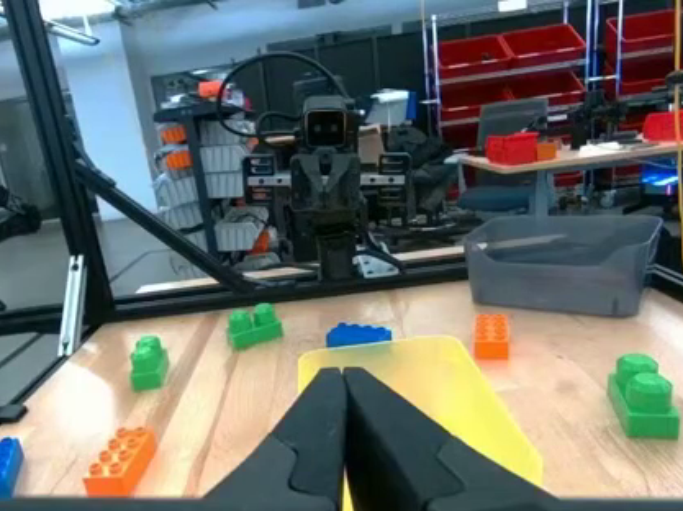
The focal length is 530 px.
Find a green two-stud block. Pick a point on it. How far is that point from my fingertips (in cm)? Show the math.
Where the fingertips would meet: at (338, 388), depth ≈ 10.9 cm
Green two-stud block: at (639, 390), depth ≈ 36.6 cm
Forward = object depth - fingertip depth = 36.6 - 10.9 = 25.7 cm
Right of the fingertips ≈ 23.5 cm
Down from the fingertips ≈ 4.6 cm
Straight-line distance = sqrt(forward^2 + right^2 + down^2) = sqrt(25.7^2 + 23.5^2 + 4.6^2) = 35.1 cm
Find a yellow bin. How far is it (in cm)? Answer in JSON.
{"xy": [425, 367], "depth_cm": 42.0}
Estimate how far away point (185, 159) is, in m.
2.605
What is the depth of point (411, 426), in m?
0.077
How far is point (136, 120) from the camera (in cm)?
507.7
